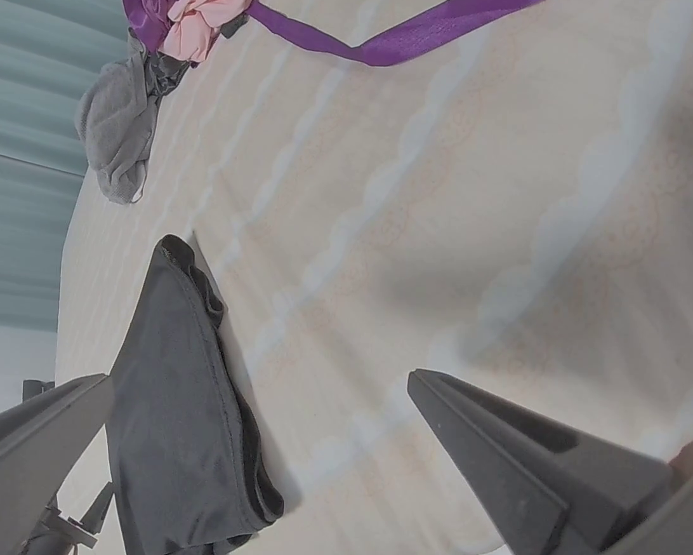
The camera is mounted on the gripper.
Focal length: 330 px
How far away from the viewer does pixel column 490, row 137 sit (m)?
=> I'd say 0.125 m.
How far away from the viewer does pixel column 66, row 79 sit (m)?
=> I'd say 0.953 m.
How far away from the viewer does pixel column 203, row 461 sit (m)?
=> I'd say 0.199 m.
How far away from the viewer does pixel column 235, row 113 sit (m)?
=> I'd say 0.257 m.
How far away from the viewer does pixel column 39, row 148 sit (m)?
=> I'd say 1.085 m.
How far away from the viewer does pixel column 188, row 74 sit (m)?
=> I'd say 0.361 m.
